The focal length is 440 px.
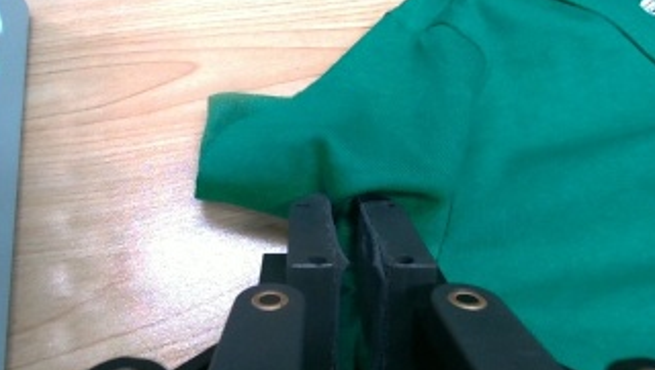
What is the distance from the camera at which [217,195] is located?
109 millimetres

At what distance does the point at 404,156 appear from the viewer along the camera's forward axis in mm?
107

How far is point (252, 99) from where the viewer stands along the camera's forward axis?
0.13 meters

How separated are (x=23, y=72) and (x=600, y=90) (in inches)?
6.64

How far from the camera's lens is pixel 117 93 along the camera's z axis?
131mm

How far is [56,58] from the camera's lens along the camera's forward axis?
0.443 ft

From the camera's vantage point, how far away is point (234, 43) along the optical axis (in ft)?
0.48

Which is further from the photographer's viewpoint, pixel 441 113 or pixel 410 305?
pixel 441 113

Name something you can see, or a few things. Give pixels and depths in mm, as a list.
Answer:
- short sleeve [273, 154]: 99 mm

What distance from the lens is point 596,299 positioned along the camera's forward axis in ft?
0.32

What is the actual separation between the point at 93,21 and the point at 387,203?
0.386 feet

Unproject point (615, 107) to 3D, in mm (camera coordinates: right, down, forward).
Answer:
(80, -22, 130)

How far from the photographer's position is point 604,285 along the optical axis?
0.10m

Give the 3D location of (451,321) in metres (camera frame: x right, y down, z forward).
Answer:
(0.018, 0.020, 0.066)

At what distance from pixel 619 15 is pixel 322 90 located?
10.7 centimetres

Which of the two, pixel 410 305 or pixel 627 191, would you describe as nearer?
pixel 410 305

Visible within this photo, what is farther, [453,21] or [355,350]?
[453,21]
